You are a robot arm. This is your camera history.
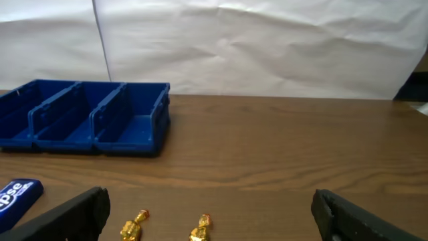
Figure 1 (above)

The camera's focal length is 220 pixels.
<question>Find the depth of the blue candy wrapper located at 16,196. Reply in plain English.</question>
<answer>Around 27.3 cm.</answer>
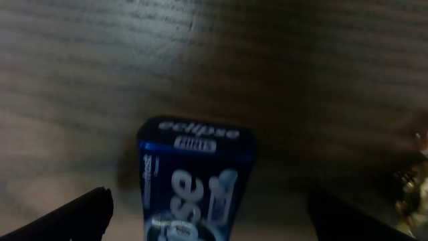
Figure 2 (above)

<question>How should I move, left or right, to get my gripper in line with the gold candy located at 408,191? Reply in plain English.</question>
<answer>Right, that's it.</answer>
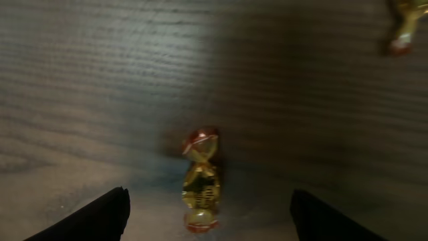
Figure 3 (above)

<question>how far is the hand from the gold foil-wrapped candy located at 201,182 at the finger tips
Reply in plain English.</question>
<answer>The gap is 1.6 cm.</answer>
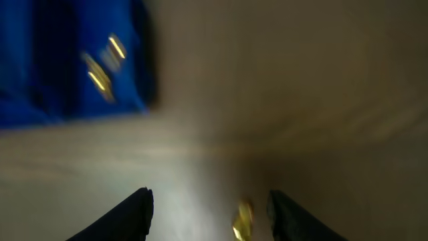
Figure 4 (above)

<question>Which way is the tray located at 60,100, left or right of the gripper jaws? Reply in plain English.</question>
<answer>Left, judging by the image.</answer>
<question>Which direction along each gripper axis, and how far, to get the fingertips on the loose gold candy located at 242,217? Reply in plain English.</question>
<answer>3.1 cm right, 13.7 cm down and 9.3 cm forward to get there.</answer>
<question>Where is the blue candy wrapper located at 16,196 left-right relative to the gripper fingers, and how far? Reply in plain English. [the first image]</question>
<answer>Should be 24.9 cm left.</answer>
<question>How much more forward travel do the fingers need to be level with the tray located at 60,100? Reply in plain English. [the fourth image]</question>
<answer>I'd say 13.5 cm.</answer>
